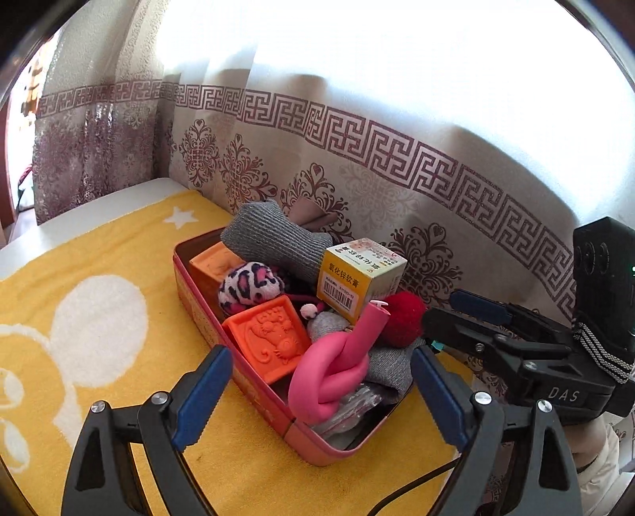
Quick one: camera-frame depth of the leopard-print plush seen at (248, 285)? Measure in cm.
17.0 cm
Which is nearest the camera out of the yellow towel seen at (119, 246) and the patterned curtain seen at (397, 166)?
The patterned curtain
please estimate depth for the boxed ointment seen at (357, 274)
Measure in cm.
16.2 cm
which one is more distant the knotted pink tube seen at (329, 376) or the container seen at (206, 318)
The container
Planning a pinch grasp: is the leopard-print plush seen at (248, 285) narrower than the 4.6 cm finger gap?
Yep
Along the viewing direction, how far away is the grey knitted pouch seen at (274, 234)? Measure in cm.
18.6 cm
